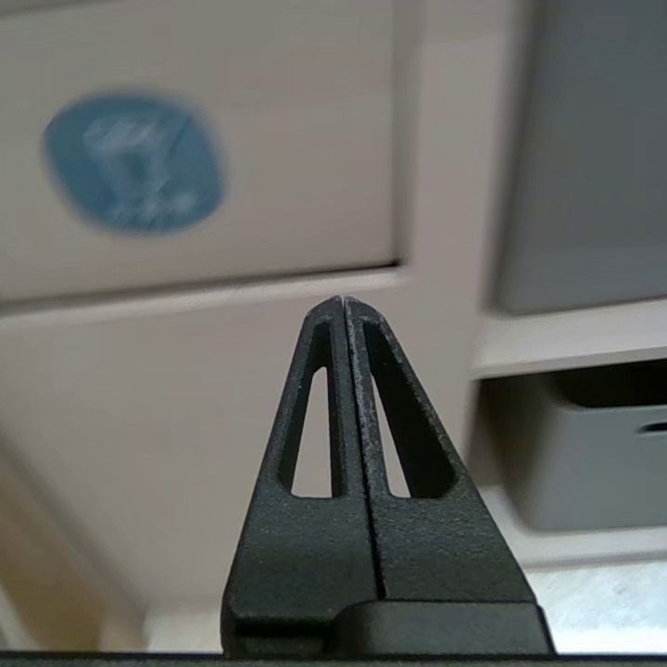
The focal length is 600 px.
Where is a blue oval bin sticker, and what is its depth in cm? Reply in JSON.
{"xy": [132, 162], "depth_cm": 34.4}
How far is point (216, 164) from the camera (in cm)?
34.8
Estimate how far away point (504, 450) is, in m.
0.800
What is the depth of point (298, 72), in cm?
30.8
